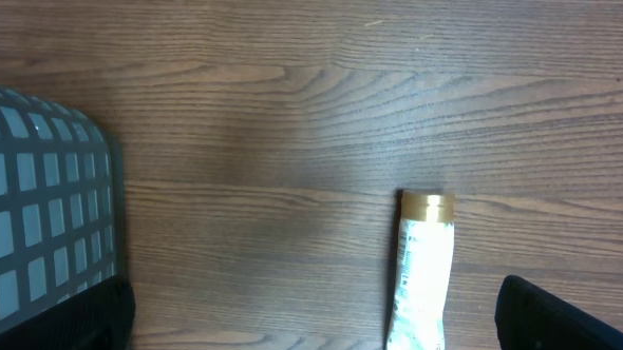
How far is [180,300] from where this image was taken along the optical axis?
0.38 metres

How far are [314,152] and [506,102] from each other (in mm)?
203

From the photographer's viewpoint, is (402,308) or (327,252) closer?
(402,308)

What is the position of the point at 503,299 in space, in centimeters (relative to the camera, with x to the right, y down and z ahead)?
(4.9, 3.2, 8.6)

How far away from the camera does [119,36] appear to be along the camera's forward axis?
357mm

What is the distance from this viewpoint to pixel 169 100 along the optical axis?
0.36m

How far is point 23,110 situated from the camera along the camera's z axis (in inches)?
9.32

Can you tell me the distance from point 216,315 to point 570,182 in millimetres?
402

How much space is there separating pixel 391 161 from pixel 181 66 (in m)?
0.24

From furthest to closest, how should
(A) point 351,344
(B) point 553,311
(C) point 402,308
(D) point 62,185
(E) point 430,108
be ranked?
(A) point 351,344 > (E) point 430,108 > (C) point 402,308 > (D) point 62,185 > (B) point 553,311

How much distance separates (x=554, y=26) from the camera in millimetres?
340

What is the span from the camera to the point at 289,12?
34.8 centimetres

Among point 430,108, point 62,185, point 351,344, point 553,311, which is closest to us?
point 553,311

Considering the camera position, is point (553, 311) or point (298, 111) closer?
point (553, 311)

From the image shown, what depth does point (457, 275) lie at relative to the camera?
14.35 inches

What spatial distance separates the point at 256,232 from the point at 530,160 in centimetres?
29.6

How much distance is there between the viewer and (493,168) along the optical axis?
1.160 feet

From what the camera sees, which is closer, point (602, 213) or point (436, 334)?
point (436, 334)

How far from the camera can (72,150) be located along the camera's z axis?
272 mm

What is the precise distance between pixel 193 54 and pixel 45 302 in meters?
0.25

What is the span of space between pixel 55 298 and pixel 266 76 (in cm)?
26.1

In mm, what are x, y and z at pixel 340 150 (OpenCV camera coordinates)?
(30, -26, 358)

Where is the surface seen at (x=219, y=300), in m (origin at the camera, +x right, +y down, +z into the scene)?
(-0.102, 0.139, 0.377)
